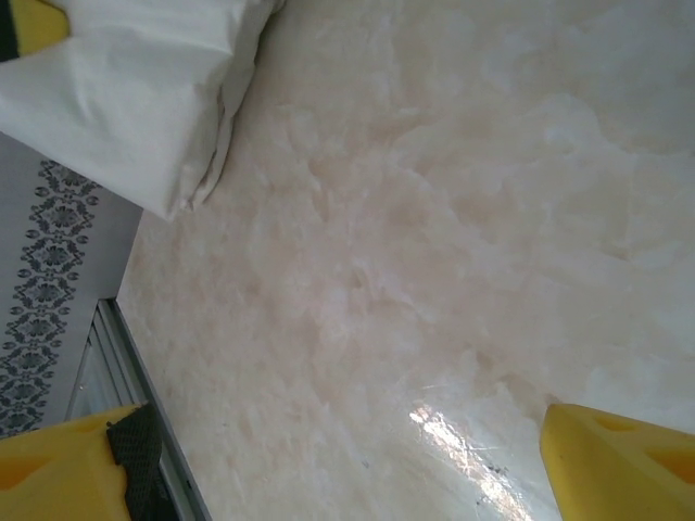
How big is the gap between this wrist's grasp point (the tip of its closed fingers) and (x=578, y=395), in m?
0.13

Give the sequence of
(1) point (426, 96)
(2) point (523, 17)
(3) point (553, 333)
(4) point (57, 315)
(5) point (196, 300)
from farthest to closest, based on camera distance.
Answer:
(4) point (57, 315)
(5) point (196, 300)
(1) point (426, 96)
(2) point (523, 17)
(3) point (553, 333)

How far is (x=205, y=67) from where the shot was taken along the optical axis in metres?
0.31

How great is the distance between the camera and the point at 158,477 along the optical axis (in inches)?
17.18

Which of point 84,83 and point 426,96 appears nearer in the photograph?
point 426,96

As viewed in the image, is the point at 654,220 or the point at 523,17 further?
the point at 523,17

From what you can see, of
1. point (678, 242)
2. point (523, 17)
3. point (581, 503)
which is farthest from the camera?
point (523, 17)

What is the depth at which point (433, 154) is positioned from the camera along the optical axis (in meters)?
0.24

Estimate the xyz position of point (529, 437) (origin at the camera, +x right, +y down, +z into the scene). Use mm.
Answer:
(81, 77, 190)

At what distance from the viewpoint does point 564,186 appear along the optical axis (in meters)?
0.19

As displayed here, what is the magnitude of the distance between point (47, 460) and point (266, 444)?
27.3cm

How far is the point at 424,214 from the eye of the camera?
0.787ft

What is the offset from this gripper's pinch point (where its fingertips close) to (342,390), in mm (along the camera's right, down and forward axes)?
(-4, 44, 179)

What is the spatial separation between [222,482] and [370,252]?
246 mm

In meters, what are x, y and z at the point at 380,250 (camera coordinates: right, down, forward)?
(0.020, -0.009, 0.259)

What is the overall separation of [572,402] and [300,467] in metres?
0.19

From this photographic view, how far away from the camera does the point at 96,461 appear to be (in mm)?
73

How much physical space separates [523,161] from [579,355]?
0.09 m

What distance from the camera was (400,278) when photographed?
9.75 inches

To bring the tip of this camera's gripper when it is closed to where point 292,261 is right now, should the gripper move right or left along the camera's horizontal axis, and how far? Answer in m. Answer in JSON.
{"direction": "left", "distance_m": 0.041}

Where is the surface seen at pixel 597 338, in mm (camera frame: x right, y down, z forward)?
(103, 30, 174)

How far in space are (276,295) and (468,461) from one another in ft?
0.59

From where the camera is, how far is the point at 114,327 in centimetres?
59.0

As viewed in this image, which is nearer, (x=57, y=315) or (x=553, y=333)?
(x=553, y=333)

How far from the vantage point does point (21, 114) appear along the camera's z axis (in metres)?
0.29

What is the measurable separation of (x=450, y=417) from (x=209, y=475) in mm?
260

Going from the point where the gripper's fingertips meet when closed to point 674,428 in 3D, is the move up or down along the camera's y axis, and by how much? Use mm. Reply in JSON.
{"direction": "down", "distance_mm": 24}
